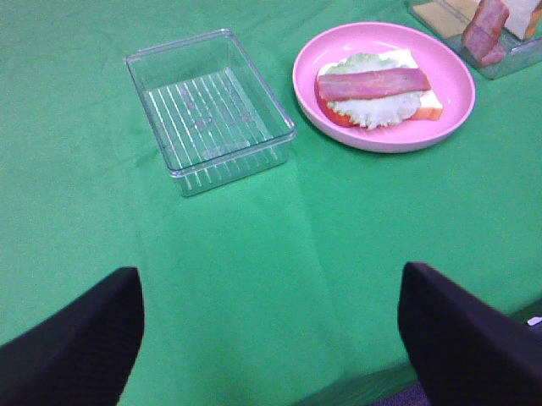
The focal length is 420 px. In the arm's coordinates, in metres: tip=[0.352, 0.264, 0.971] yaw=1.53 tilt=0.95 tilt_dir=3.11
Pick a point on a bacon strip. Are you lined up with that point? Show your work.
Bacon strip: at (388, 82)
Going straight down, the gripper lands at: (261, 402)
Error right in the picture ≈ 0.141 m
Error up in the picture ≈ 0.328 m
Picture right, in the arm's axes = (cos(yaw), sin(yaw)) = (cos(1.53), sin(1.53)) = (0.041, 0.999)
Picture up, in the arm's axes = (-sin(yaw), cos(yaw)) = (-0.999, 0.041)
Move = error right × picture right + error up × picture up = 0.141 × (0.041, 0.999) + 0.328 × (-0.999, 0.041) = (-0.322, 0.154) m
Goal = tip + move = (0.352, 0.264) + (-0.322, 0.154) = (0.030, 0.418) m
Distance to move = √((-0.322)² + 0.154²) = 0.357 m
Lined up (within 0.02 m)? 0.357 ≥ 0.02, so no
